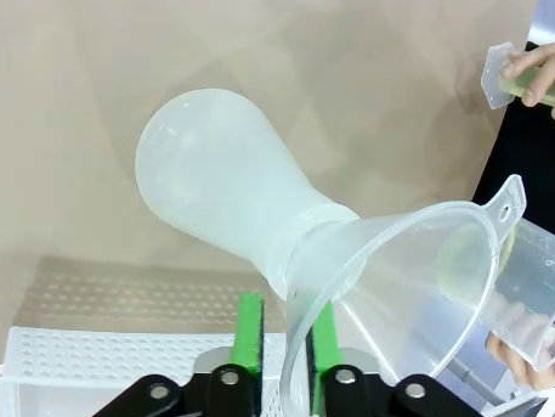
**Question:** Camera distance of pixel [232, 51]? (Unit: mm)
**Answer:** 300 millimetres

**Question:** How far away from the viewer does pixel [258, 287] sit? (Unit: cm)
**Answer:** 38.8 centimetres

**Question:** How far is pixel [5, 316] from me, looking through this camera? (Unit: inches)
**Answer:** 11.3 inches

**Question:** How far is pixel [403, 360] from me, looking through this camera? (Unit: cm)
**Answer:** 16.7 centimetres

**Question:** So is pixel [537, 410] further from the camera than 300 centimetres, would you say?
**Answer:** No

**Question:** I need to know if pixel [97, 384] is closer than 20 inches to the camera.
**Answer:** Yes

